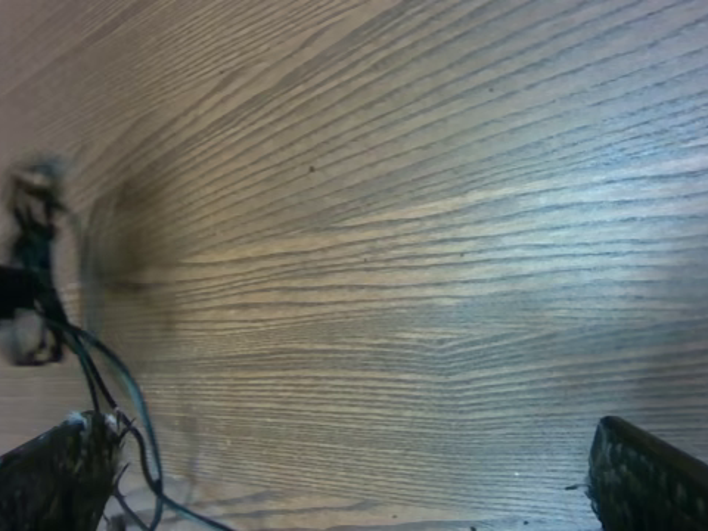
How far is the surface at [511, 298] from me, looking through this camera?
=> about 234mm
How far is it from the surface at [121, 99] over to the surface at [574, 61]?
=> about 342mm
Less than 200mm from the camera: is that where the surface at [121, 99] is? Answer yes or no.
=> no
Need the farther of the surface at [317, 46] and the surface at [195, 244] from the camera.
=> the surface at [195, 244]
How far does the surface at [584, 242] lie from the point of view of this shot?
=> about 216mm
